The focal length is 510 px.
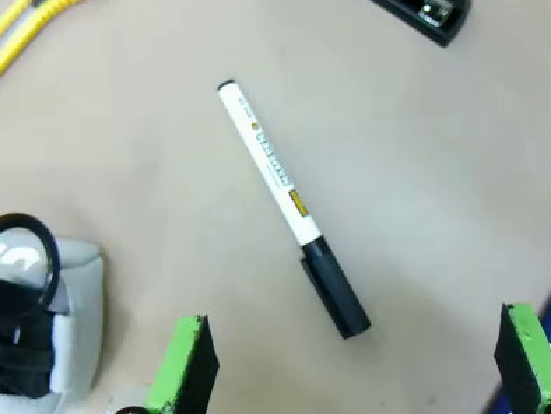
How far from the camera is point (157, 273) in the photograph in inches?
9.56

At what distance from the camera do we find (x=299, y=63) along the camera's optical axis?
251 millimetres

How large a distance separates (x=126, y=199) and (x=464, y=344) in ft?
0.61

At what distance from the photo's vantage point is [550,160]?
0.822ft

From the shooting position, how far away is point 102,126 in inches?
9.73

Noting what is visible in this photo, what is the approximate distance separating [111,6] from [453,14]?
183mm

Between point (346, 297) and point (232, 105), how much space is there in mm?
107

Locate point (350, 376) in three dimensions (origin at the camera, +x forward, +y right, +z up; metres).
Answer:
(0.241, 0.036, -0.084)

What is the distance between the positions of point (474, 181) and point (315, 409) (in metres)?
0.14

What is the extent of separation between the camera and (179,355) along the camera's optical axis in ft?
0.42

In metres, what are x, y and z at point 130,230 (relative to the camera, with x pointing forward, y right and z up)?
(0.244, -0.071, -0.011)

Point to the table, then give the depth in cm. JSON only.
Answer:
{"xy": [478, 157], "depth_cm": 25.0}

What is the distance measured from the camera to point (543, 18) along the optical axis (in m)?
0.26

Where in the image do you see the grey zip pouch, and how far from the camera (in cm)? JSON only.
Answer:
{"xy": [74, 325], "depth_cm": 18.2}

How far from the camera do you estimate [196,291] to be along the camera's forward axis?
243 mm

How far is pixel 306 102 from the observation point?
0.819 feet
